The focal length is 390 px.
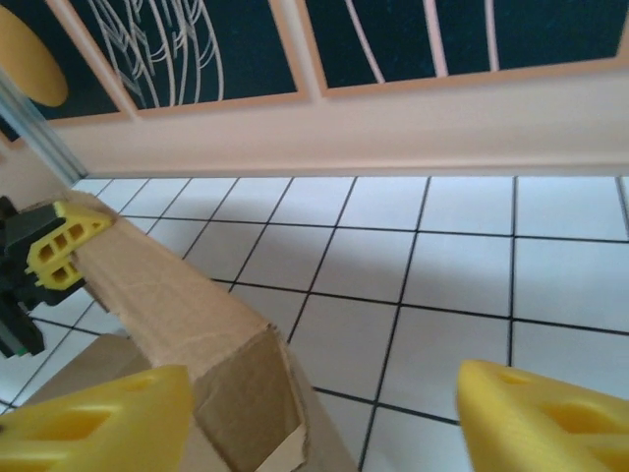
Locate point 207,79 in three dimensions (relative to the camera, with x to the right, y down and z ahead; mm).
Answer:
(-153, -232, 556)

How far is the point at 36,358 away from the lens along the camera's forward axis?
1.549ft

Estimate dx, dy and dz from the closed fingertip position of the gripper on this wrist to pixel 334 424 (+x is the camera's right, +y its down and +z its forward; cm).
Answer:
(1.5, 11.8, 22.8)

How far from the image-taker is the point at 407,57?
1.448ft

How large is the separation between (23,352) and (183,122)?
464mm

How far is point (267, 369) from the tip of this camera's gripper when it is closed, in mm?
82

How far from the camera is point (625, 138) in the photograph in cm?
42.3

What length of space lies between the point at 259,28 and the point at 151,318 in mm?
410

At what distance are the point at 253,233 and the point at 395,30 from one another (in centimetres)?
29.6

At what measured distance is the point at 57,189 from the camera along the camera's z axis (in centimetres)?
81.7

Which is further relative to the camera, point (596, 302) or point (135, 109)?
point (135, 109)

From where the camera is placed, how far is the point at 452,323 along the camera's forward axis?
355 millimetres

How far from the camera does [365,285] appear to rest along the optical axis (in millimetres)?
411

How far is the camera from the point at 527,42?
1.283 ft

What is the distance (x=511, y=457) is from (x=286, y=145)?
564 mm

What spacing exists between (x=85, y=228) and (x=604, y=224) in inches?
18.18

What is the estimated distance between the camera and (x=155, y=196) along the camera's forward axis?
2.172 ft

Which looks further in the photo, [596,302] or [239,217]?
[239,217]

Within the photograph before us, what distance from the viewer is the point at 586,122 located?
0.426 meters

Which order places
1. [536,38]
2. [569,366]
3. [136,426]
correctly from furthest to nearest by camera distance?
[536,38]
[569,366]
[136,426]

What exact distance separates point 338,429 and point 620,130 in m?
0.431

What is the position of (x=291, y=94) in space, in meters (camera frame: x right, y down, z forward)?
(-0.031, -0.198, 0.528)

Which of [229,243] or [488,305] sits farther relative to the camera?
[229,243]

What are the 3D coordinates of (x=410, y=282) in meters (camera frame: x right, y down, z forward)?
(0.099, 0.044, 0.398)

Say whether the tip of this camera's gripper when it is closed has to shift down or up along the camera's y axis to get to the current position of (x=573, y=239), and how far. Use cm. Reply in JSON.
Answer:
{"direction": "up", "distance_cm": 3.5}

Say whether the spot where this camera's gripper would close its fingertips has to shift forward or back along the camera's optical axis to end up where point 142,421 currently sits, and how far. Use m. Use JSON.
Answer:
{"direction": "back", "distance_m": 0.023}

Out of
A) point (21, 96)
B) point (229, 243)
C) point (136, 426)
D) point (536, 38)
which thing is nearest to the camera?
point (136, 426)
